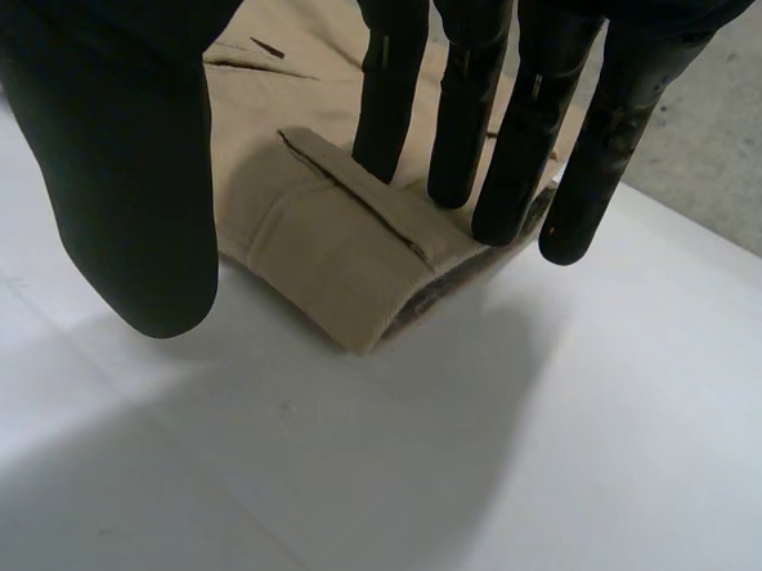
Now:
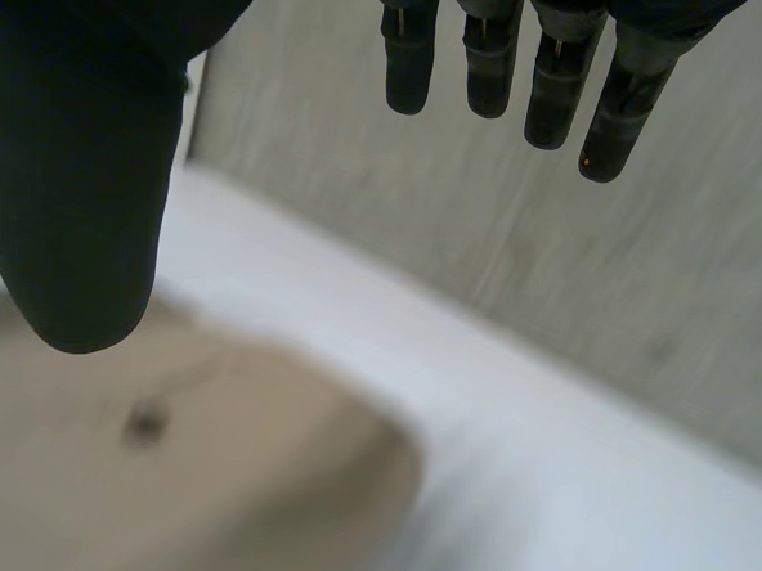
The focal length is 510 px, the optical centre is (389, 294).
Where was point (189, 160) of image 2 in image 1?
out of view
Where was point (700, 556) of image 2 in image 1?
[684, 264]
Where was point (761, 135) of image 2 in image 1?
out of view
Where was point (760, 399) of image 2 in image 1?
[754, 161]
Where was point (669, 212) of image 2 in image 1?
out of view
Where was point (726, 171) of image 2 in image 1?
out of view
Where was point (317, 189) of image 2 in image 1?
out of view
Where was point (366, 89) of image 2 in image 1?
out of view
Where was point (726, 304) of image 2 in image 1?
[738, 55]
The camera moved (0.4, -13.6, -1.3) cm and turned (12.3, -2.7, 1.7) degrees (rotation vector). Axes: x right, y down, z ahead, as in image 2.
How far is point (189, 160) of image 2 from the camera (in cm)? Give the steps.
In image 1: out of view, so can't triangulate
Depth ≈ 87.9 cm
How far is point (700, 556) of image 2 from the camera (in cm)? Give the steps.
In image 1: (684, 264)
Lens distortion: small
Corrected for the turn = (684, 264) rotated by (-12.3, 2.7, -1.7) degrees = (720, 365)
Shift in y = 365 - 556 = -191 px
Pixels from centre = 365 - 294 = 71 px
Depth = (focal length × move down - pixels from centre × move ahead) / shift = (510 × (-13.6) - 71 × (-1.3)) / (-191) = (-6936 - (-92.3)) / (-191) = -6843.7 / (-191) = 35.8 cm
